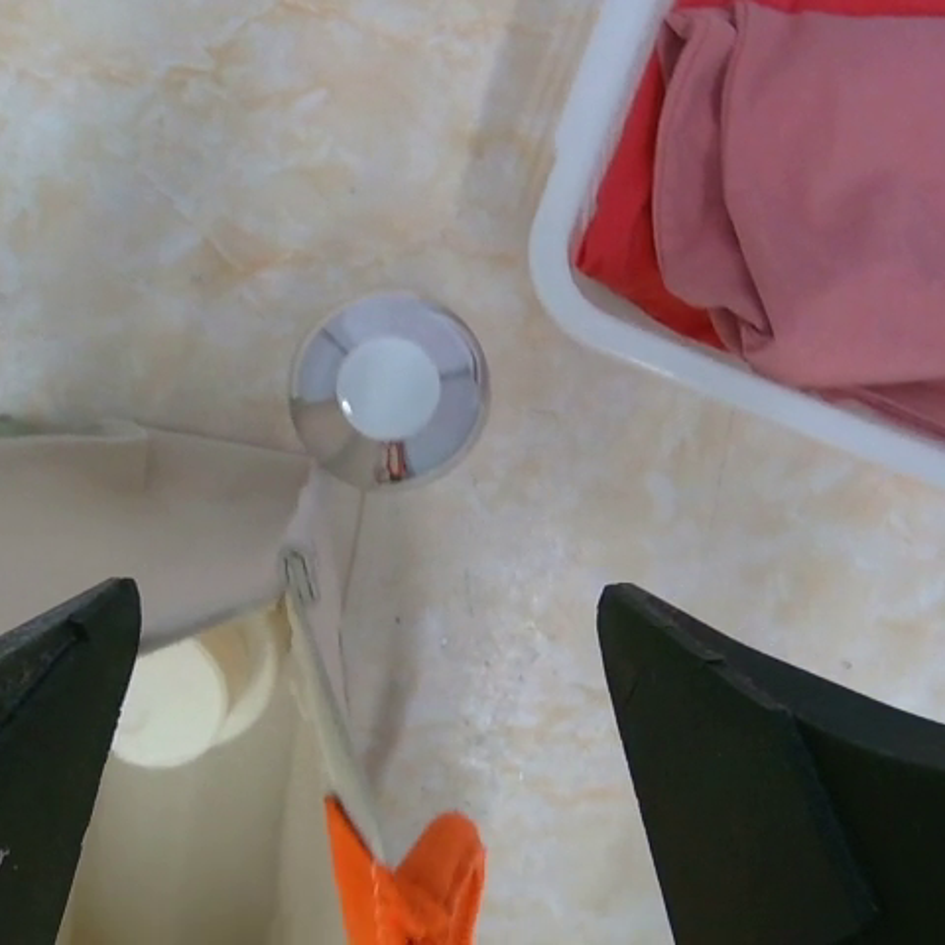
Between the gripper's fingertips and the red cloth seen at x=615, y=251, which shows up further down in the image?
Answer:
The gripper's fingertips
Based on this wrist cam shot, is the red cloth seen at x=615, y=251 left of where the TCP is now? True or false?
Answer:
False
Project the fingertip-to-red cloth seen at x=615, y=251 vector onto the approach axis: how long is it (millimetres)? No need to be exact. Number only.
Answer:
205
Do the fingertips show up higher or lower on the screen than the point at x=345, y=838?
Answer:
Higher
